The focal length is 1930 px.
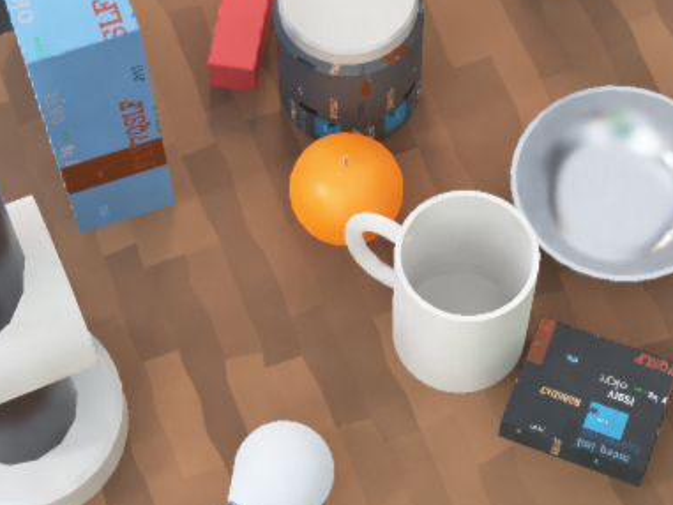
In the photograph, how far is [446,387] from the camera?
109.8cm

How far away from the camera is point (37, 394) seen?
987mm

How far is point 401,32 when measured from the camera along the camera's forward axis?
1.08 meters

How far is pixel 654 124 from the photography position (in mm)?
1153

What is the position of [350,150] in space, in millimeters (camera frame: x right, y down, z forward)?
(8, -58, 1103)

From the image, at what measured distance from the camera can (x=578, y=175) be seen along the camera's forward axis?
45.52 inches

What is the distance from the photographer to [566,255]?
1.12 meters

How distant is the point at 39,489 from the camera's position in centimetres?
104.6

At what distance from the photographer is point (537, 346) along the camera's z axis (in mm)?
1086

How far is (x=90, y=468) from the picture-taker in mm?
1052
